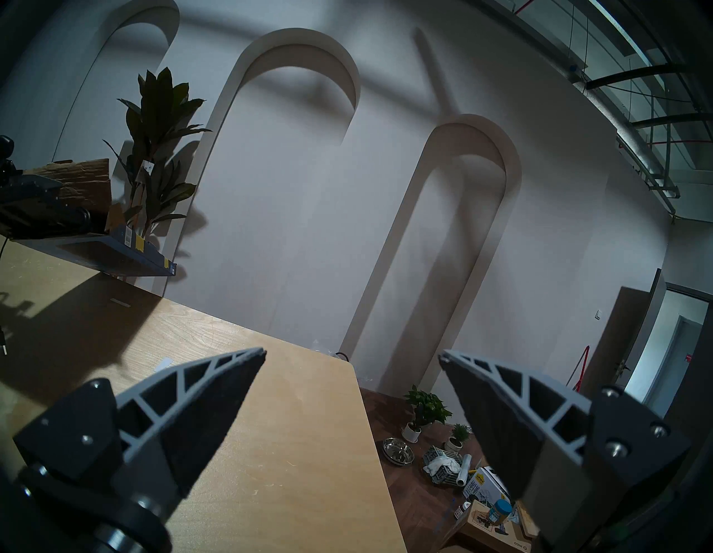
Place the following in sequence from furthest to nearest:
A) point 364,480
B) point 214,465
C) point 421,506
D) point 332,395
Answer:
point 421,506 → point 332,395 → point 364,480 → point 214,465

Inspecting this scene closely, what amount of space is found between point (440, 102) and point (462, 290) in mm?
1375

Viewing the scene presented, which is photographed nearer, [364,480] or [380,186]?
[364,480]

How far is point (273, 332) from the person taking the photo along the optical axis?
1.786 m

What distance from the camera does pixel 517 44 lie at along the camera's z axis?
1.670m

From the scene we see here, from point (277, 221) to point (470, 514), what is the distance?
1.982 m

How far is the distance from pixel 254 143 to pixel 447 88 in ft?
4.425

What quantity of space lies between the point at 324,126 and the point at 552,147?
1739 mm

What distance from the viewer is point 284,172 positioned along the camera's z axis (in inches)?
70.81

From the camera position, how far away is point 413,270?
6.739ft

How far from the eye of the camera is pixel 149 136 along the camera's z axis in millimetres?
1279

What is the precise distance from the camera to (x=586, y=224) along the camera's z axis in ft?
6.589

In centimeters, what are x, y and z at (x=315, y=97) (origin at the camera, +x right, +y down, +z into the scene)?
(-25.3, -121.7, 173.5)

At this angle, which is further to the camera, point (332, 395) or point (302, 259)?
point (302, 259)

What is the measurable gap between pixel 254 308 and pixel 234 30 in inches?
72.65

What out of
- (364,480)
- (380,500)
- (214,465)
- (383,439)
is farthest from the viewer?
(383,439)

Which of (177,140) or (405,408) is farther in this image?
(405,408)

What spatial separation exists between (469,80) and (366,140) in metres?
0.878

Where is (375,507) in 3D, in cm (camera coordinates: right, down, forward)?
(3.0, 29.2, 30.6)

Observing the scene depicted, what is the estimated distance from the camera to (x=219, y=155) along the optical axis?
1716 millimetres

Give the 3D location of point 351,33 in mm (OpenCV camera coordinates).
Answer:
(-3, -1552, 1513)

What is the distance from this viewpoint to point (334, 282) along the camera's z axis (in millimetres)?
1775

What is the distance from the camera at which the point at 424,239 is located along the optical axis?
2024mm
